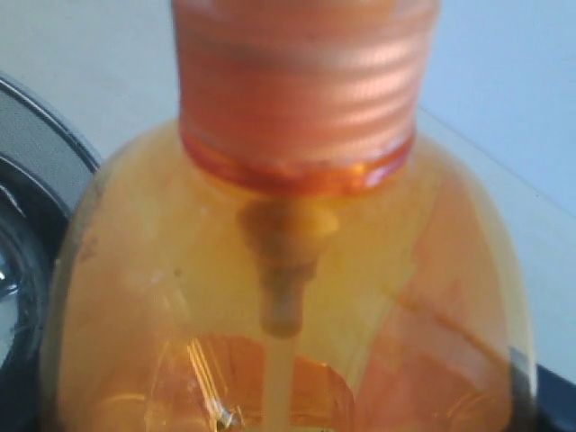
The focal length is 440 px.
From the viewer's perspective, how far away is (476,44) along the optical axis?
45.4 cm

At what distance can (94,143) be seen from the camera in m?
0.289

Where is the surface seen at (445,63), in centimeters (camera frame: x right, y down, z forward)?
(17.0, -14.3, 47.8)

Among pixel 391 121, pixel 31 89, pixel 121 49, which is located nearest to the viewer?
pixel 31 89

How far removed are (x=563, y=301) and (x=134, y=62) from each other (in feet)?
1.589

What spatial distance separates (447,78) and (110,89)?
352 mm

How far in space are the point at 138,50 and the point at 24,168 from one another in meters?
0.187

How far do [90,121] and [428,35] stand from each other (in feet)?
1.116

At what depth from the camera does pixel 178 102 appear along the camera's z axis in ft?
1.143

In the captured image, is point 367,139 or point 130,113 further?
point 367,139

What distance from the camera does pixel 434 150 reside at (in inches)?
19.75

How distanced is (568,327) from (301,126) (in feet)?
1.121

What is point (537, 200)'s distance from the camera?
0.573 meters

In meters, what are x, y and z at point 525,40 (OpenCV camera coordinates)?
(0.233, -0.154, 0.438)

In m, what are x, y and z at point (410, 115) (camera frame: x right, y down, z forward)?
(0.143, -0.095, 0.513)

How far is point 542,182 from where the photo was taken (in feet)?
1.855

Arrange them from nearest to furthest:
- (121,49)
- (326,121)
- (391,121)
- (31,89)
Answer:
(31,89) < (121,49) < (326,121) < (391,121)

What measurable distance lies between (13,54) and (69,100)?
46 millimetres

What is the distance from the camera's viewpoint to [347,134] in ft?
1.421

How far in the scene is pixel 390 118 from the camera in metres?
0.479

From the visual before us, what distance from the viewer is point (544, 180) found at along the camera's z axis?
56.1cm

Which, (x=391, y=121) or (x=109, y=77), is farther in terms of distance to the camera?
(x=391, y=121)

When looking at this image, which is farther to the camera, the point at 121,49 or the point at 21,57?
the point at 121,49
